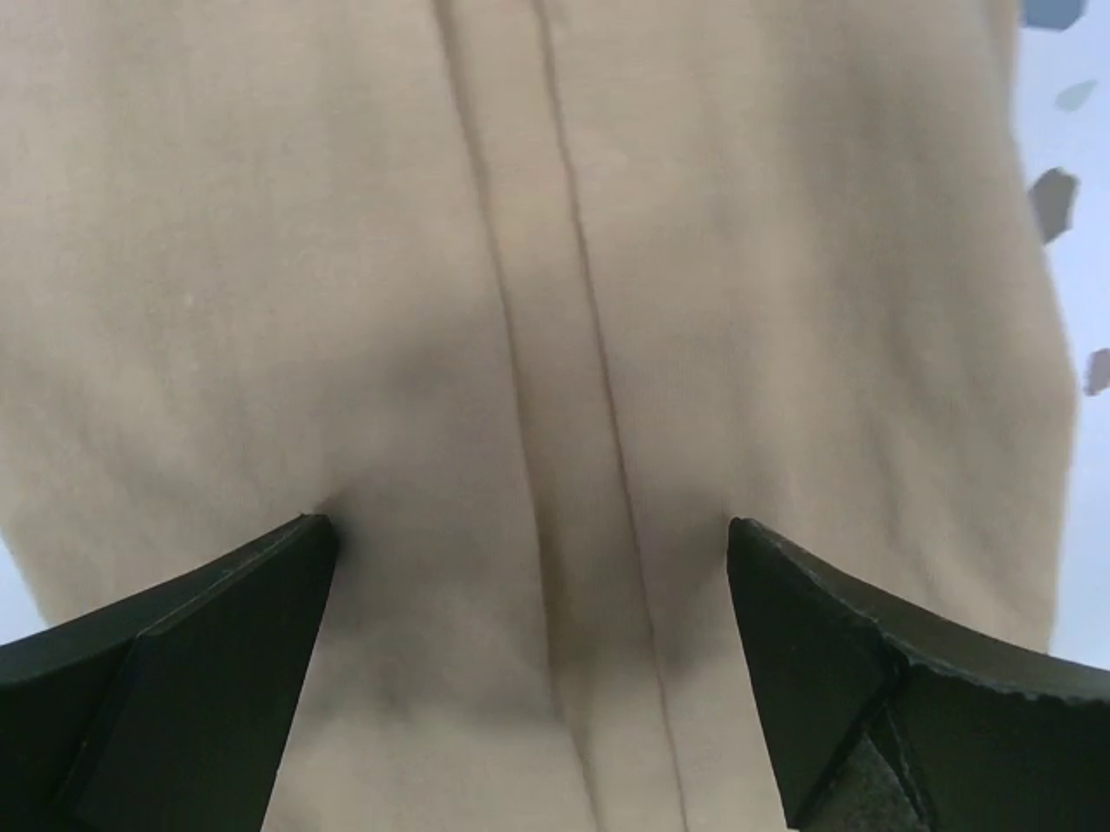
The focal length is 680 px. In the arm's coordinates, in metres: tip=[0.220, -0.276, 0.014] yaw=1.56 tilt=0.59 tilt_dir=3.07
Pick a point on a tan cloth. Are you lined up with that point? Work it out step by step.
Tan cloth: pixel (545, 286)
Going straight down, the gripper lands at: (528, 533)
Gap right in the image ≈ 0.004 m
Gap up in the image ≈ 0.053 m
Image right, in the arm's axes = (cos(yaw), sin(yaw)) = (cos(1.56), sin(1.56)) = (0.011, 1.000)
Image up, in the arm's axes = (-sin(yaw), cos(yaw)) = (-1.000, 0.011)
Move = gap right * image right + gap up * image up = 0.004 * (0.011, 1.000) + 0.053 * (-1.000, 0.011) = (-0.053, 0.005) m
New position = tip + move = (0.220, -0.276) + (-0.053, 0.005) = (0.167, -0.271) m
Distance to move = sqrt((-0.053)^2 + 0.005^2) = 0.053 m
Lined up (within 0.02 m)? 0.053 >= 0.02, so no
